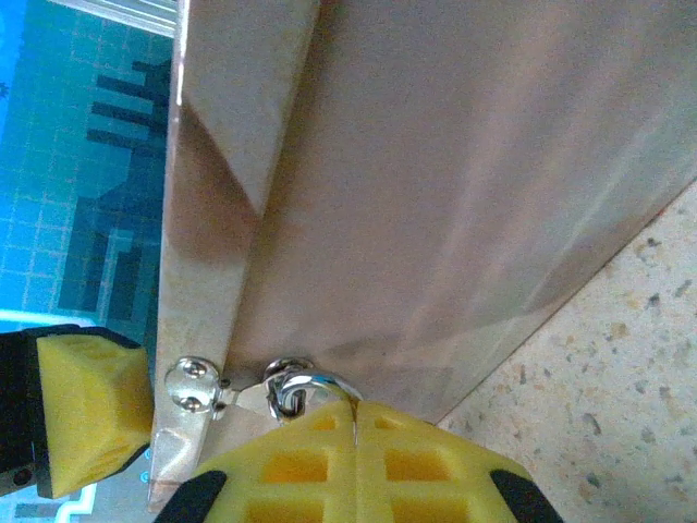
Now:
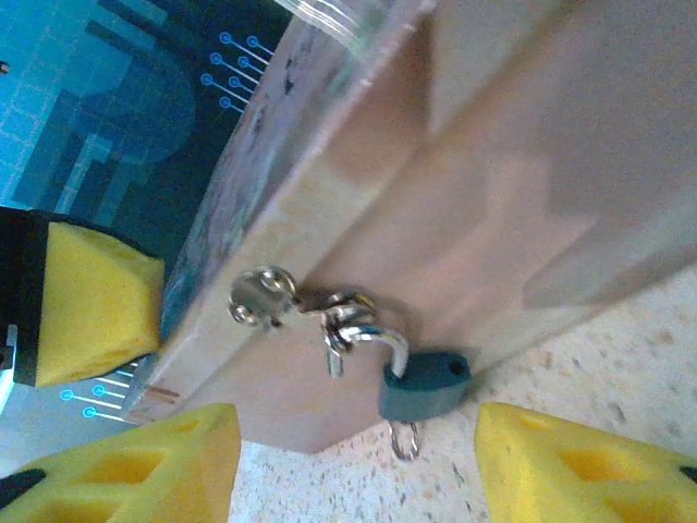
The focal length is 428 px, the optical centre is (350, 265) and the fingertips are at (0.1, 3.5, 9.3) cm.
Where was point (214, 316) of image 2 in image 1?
[166, 410]
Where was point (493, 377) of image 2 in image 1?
[479, 400]
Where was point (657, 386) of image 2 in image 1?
[623, 388]
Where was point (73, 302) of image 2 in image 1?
[65, 414]
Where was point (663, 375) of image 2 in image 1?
[627, 374]
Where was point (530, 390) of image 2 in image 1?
[513, 410]
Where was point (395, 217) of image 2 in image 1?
[280, 280]
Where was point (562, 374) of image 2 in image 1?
[537, 387]
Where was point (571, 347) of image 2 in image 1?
[539, 355]
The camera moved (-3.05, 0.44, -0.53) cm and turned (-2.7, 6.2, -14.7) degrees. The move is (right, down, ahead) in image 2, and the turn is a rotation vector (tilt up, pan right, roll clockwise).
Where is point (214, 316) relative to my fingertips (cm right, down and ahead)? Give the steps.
Match in image 1: (166, 410)
Lens distortion: small
Without the rotation = (166, 410) rotated by (2.7, -6.2, 14.7) degrees = (81, 336)
Shift in x = 81 − 214 = -133 px
Pixels from centre = 81 − 350 = -269 px
Depth = (focal length × move right − pixels from centre × move ahead) / shift = (428 × (-3.05) − (-269) × (-0.53)) / (-133) = (-1305.4 − 142.57) / (-133) = -1447.97 / (-133) = 10.9 cm
Right of the camera = (x − centre x) × depth / focal length = (214 − 350) × 10.9 / 428 = -3.5 cm
Down from the camera = (y − centre y) × depth / focal length = (316 − 265) × 10.9 / 428 = 1.3 cm
Offset = (right, down, depth) − fingertips = (-3.5, 1.3, 10.9) − (0.1, 3.5, 9.3) = (-3.6, -2.2, 1.6) cm
If I closed now, would that point be between the fingertips? no
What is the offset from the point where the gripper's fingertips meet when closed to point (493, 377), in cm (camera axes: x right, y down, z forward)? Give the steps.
Match in image 1: (479, 400)
Lens distortion: small
Without the rotation = (479, 400) rotated by (2.7, -6.2, 14.7) degrees = (395, 397)
Shift in x = 395 − 493 = -98 px
Pixels from centre = 395 − 350 = 45 px
Depth = (focal length × move right − pixels from centre × move ahead) / shift = (428 × (-3.05) − 45 × (-0.53)) / (-98) = (-1305.4 − (-23.85)) / (-98) = -1281.55 / (-98) = 13.1 cm
Right of the camera = (x − centre x) × depth / focal length = (493 − 350) × 13.1 / 428 = 4.4 cm
Down from the camera = (y − centre y) × depth / focal length = (377 − 265) × 13.1 / 428 = 3.4 cm
Offset = (right, down, depth) − fingertips = (4.4, 3.4, 13.1) − (0.1, 3.5, 9.3) = (4.3, -0.1, 3.8) cm
If I closed now, would that point be between the fingertips? no
